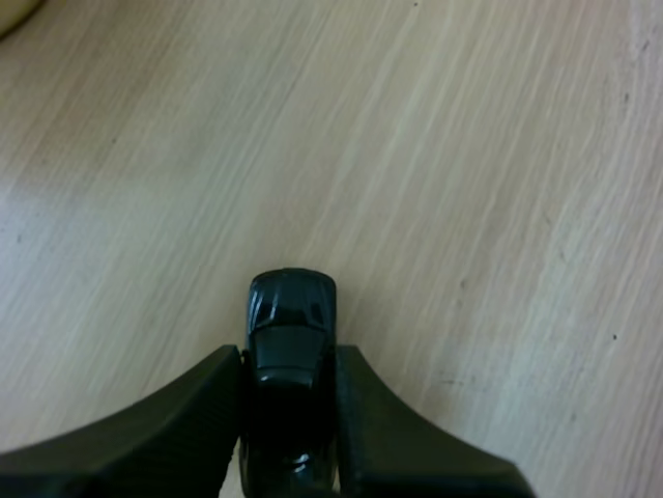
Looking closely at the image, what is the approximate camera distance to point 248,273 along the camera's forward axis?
136mm

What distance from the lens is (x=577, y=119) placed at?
144mm

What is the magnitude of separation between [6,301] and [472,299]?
157 millimetres

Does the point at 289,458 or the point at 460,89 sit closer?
the point at 289,458

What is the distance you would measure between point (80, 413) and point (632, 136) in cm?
21.2

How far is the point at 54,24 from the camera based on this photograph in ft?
0.493

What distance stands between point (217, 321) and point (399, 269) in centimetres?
6.3

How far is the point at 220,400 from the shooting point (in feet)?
0.307

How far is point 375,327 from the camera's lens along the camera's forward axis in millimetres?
133

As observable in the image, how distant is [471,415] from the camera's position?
0.421ft

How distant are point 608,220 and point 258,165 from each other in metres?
0.124

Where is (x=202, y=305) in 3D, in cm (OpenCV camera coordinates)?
(-4.4, 1.7, 13.4)

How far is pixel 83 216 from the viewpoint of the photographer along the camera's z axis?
5.46 inches

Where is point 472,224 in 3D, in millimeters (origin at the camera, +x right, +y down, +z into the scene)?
(48, -10, 138)

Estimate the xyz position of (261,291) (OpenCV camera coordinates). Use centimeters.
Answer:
(-2.0, 1.1, 11.4)

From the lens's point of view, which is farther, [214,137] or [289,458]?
[214,137]

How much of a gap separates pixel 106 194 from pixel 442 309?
0.403 ft

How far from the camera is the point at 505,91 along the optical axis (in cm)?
14.6

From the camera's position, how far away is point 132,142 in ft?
0.469

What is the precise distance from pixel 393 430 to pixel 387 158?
98 mm
